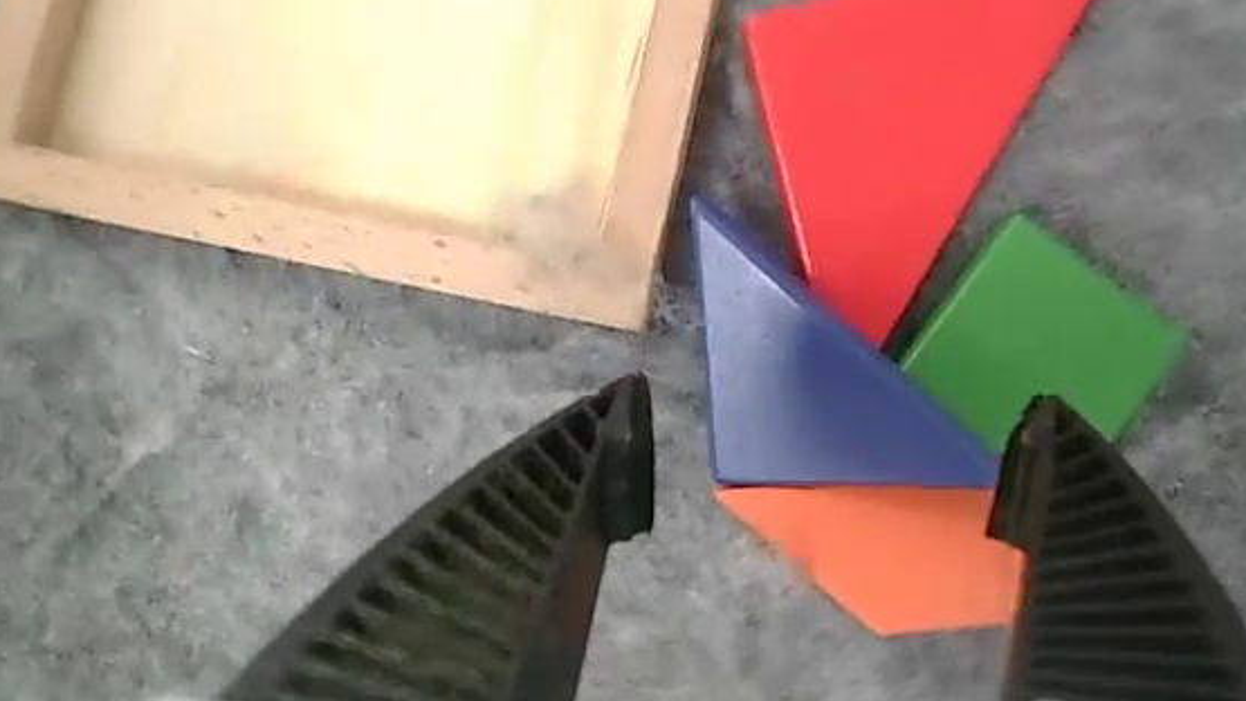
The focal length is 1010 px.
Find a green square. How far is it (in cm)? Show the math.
Position in the image: (1033, 320)
Endpoints: (954, 290), (1130, 421)
Size in the image = sqrt((1130 - 954)**2 + (421 - 290)**2) = 219 px
Physical size ~ 3.6 cm
Depth = focal length * physical size / size in the image = 1010 * 3.6 / 219 = 16.6 cm
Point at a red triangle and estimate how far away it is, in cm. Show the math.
Position in the image: (894, 84)
Endpoints: (786, 6), (1004, 140)
Size in the image = sqrt((1004 - 786)**2 + (140 - 6)**2) = 256 px
Physical size ~ 4.4 cm
Depth = focal length * physical size / size in the image = 1010 * 4.4 / 256 = 17.4 cm
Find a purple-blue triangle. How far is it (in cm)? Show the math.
Position in the image: (809, 407)
Endpoints: (718, 480), (853, 330)
Size in the image = sqrt((853 - 718)**2 + (480 - 330)**2) = 202 px
Physical size ~ 3.4 cm
Depth = focal length * physical size / size in the image = 1010 * 3.4 / 202 = 17.0 cm
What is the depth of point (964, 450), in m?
0.160
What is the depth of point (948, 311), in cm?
16.9
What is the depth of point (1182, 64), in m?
0.178
